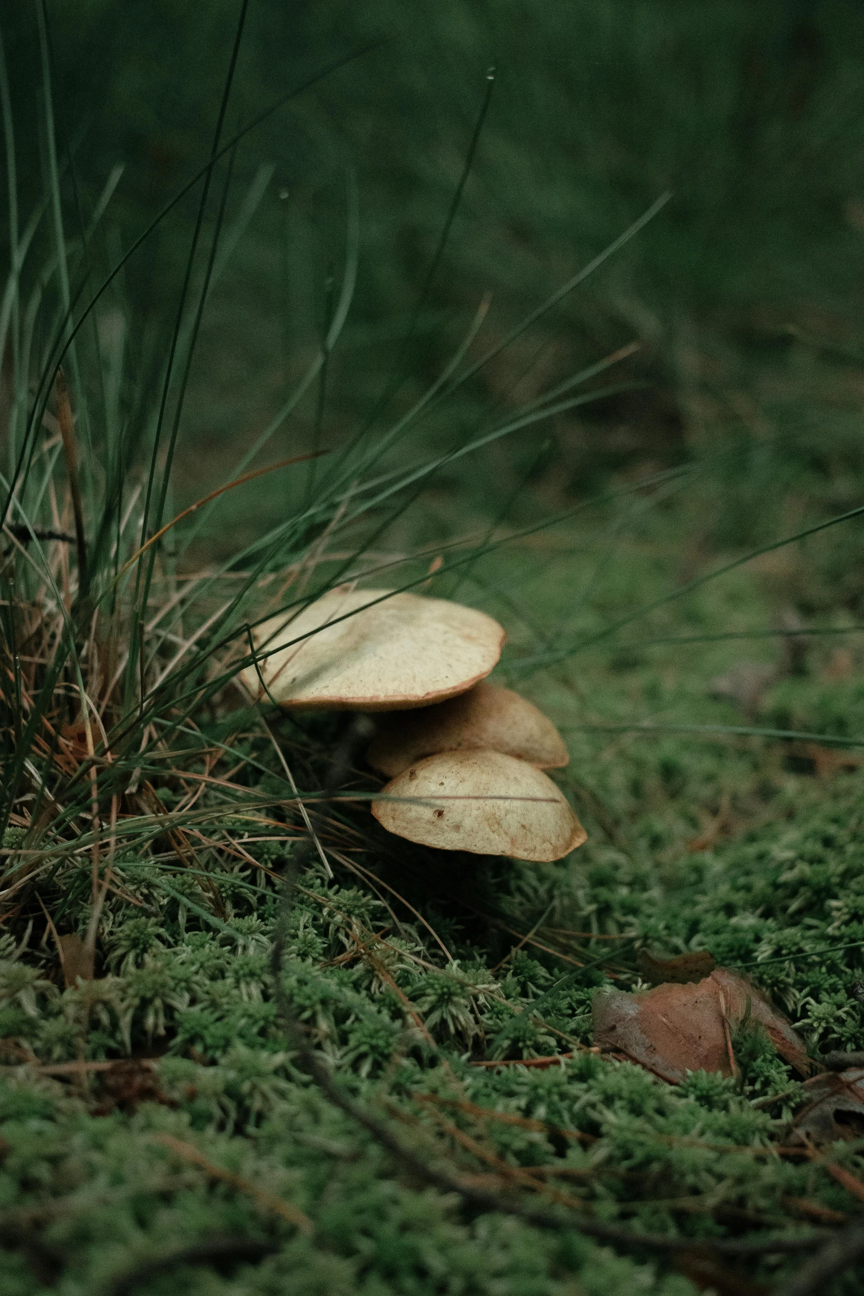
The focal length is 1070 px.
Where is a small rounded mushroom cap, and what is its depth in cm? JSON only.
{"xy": [375, 652], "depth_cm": 26.3}
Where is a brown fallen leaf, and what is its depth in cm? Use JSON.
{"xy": [691, 1026], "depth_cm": 24.8}
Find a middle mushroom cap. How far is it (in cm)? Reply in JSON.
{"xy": [468, 730], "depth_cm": 27.8}
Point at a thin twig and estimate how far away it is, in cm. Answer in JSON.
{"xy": [71, 472], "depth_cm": 25.1}
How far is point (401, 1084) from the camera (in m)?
0.219
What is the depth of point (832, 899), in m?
0.285
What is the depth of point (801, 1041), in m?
0.253
